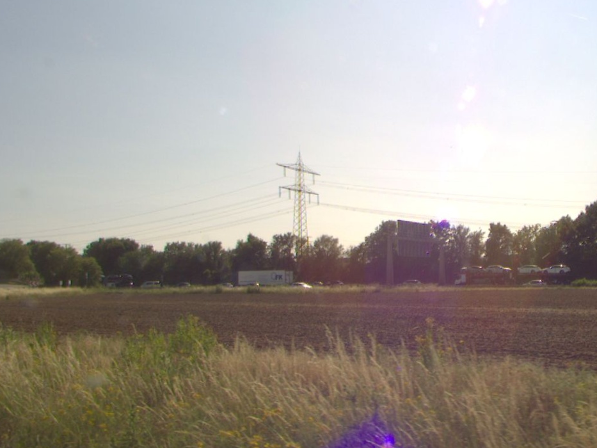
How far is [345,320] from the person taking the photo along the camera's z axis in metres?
18.8

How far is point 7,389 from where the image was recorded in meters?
7.75

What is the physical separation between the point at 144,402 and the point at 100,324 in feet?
43.0

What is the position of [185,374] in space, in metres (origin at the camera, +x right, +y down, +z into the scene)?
(-1.37, 1.80, 8.03)

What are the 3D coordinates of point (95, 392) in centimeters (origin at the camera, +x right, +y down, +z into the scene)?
(-237, 193, 784)

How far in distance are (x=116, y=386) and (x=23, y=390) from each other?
115 centimetres

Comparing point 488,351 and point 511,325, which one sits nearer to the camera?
point 488,351

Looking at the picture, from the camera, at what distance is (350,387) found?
563cm

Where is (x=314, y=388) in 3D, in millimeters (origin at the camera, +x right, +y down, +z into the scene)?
(182, 1765, 6944)

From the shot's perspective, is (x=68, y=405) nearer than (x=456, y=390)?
No

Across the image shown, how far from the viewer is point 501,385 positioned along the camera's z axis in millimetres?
5589

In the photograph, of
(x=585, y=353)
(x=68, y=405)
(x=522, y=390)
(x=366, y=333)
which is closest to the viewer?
(x=522, y=390)

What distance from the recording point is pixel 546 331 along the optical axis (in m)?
14.0

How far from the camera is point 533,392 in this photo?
5.30 m

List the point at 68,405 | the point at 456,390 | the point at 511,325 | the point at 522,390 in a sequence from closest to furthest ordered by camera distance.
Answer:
the point at 522,390 < the point at 456,390 < the point at 68,405 < the point at 511,325

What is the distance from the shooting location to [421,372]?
628 cm

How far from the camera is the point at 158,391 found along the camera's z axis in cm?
766

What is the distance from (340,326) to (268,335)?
219 centimetres

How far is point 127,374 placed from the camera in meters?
7.95

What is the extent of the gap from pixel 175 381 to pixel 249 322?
11267mm

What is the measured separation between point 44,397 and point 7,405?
37 cm

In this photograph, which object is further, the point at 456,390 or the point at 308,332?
the point at 308,332

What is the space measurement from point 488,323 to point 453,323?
965 millimetres
